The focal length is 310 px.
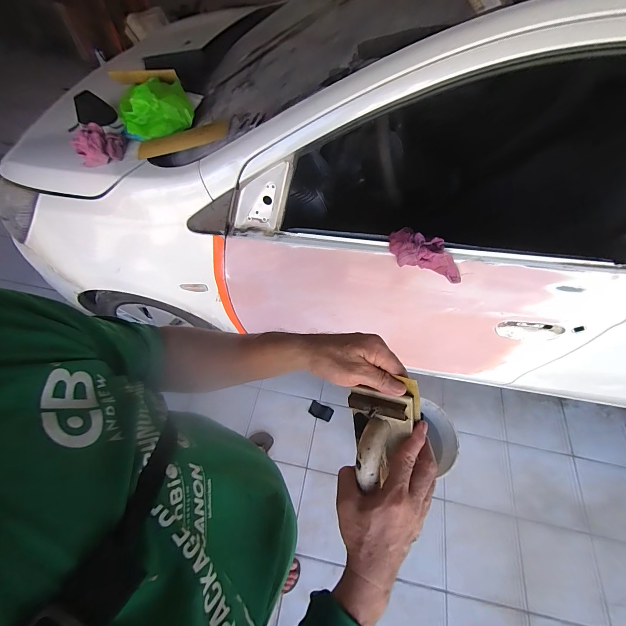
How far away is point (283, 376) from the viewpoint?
5.309ft

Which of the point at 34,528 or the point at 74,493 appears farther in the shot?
the point at 74,493

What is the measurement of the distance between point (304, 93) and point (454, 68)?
0.301m

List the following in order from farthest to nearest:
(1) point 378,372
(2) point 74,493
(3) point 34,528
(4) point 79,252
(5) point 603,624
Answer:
(5) point 603,624 → (4) point 79,252 → (1) point 378,372 → (2) point 74,493 → (3) point 34,528

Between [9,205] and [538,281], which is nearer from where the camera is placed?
[538,281]

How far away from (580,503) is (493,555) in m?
0.489

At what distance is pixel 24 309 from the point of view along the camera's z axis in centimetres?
23.1

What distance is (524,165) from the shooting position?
1213 mm

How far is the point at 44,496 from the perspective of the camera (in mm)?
180

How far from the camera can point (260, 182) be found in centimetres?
77.1

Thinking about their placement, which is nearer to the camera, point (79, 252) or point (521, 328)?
point (521, 328)

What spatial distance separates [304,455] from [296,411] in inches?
8.00

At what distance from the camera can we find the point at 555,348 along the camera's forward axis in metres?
0.939

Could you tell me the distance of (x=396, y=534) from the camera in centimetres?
33.6

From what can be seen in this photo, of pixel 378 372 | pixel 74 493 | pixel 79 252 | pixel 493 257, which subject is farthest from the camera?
pixel 79 252

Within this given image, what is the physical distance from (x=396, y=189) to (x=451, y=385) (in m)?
1.055

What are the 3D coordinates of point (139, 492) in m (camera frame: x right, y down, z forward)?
(-0.123, 0.127, 0.223)

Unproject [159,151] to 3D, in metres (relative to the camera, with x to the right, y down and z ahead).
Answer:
(-0.417, -0.440, 0.857)

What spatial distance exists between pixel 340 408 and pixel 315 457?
0.817 feet

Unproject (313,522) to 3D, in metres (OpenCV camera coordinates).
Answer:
(0.001, 0.826, 1.244)

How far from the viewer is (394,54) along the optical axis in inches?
22.70

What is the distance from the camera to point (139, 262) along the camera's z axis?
41.35 inches

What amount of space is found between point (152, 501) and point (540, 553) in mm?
1684
